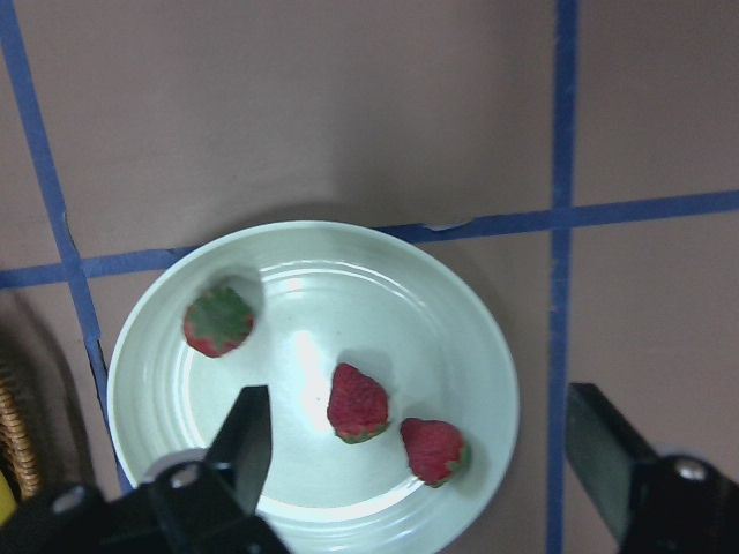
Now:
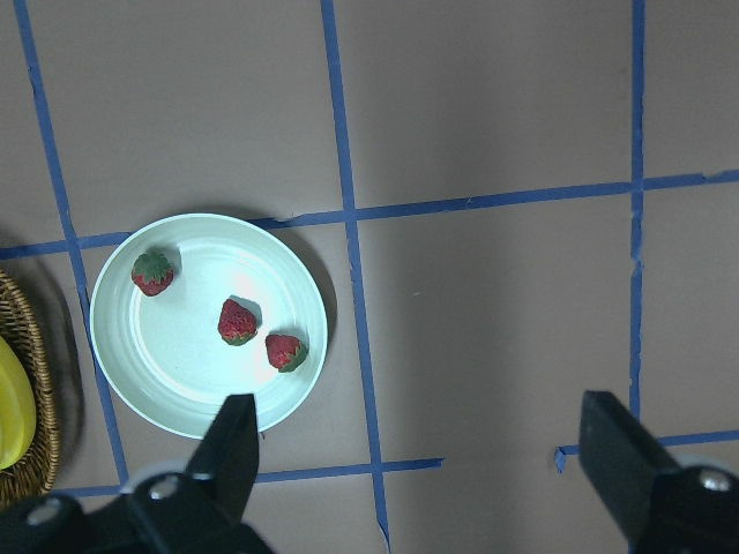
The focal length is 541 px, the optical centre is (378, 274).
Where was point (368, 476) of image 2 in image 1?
hidden
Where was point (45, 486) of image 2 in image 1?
hidden
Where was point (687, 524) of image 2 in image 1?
on the gripper
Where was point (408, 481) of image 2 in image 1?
hidden
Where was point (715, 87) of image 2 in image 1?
out of view
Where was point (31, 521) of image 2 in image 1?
on the gripper
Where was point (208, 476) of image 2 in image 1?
on the gripper
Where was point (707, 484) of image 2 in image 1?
on the gripper
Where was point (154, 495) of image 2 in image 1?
on the gripper
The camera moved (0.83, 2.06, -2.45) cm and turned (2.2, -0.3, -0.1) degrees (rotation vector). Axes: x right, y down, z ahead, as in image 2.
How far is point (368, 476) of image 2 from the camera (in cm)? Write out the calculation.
In image 1: hidden, so can't triangulate
Estimated depth: about 50.7 cm
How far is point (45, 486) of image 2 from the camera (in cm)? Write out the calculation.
In image 1: hidden, so can't triangulate
Estimated depth: about 47.3 cm
